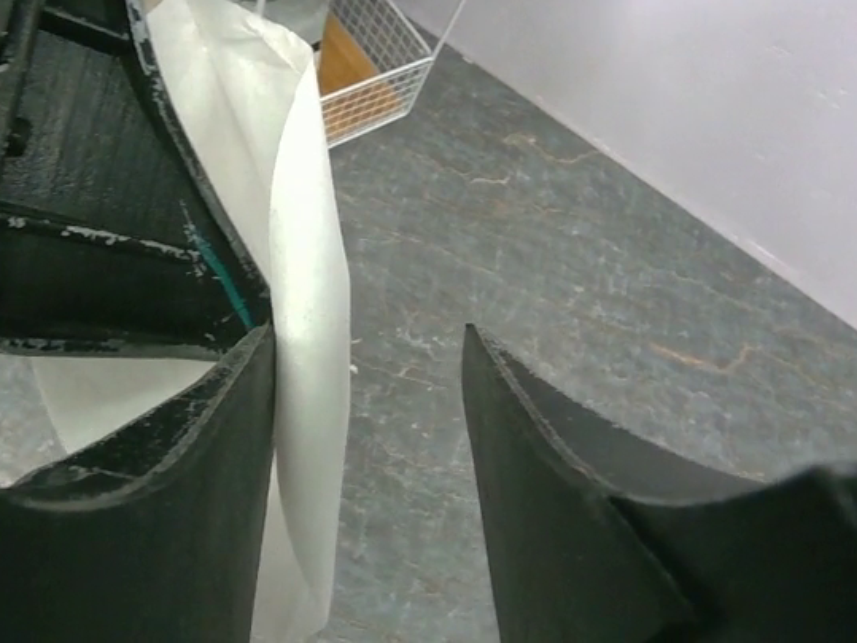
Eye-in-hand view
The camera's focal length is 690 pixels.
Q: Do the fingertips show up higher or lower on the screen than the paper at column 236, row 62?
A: lower
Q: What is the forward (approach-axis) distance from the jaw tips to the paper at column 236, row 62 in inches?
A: 2
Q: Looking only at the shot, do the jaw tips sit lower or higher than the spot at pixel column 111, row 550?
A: higher
